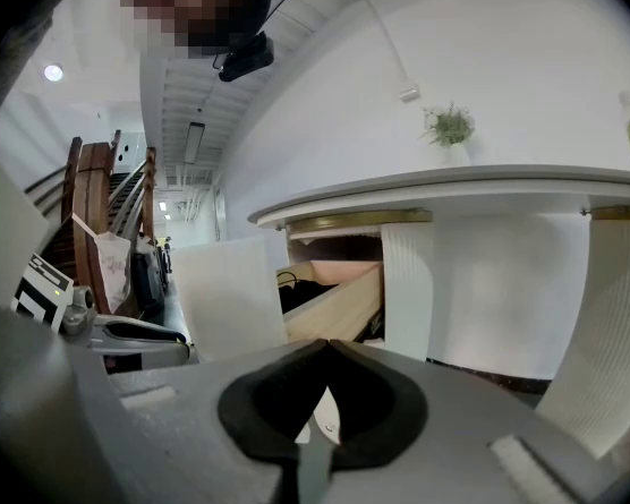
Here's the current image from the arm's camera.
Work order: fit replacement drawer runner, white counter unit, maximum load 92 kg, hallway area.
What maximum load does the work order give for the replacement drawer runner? The work order gives a maximum load of 92 kg.
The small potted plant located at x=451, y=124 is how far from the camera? ~37 cm.
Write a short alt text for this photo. A wide-angle gripper view of a white table or counter with an open wooden drawer, with a staircase and hallway to the left.
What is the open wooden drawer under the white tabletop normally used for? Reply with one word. Storage
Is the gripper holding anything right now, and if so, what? Nothing, it looks empty
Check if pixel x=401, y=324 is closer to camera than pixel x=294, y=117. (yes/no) Yes.
